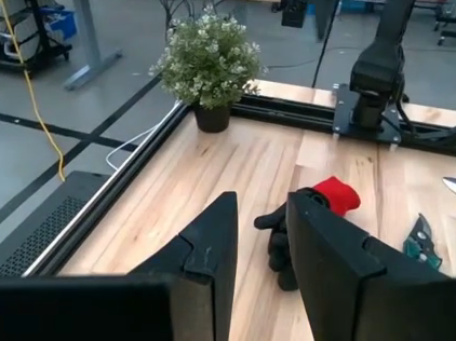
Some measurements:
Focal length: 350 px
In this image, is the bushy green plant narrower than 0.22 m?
yes
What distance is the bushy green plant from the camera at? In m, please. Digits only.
0.578
